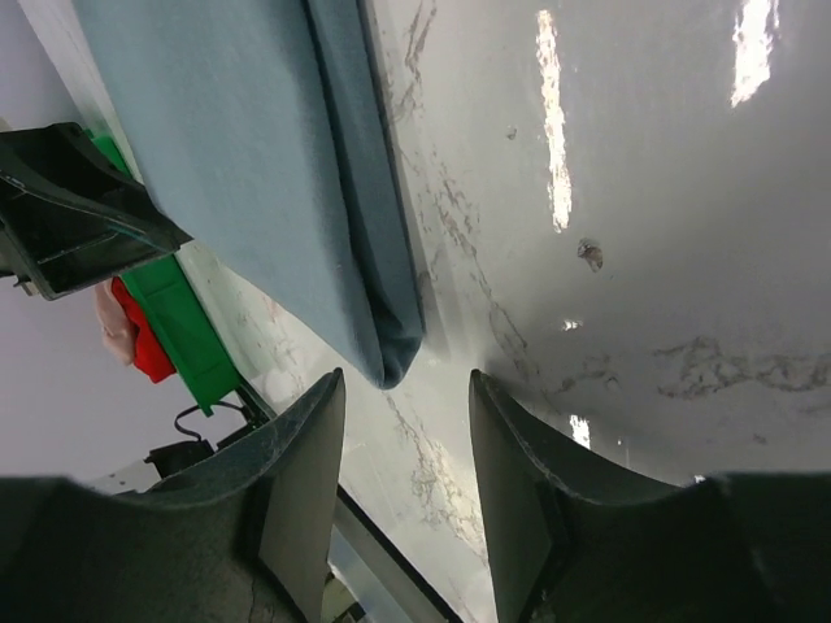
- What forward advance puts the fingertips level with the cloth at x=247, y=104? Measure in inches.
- 2.4 inches
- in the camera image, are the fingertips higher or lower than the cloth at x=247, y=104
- lower
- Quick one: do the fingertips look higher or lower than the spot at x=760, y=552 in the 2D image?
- higher
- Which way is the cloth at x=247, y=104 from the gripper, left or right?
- left
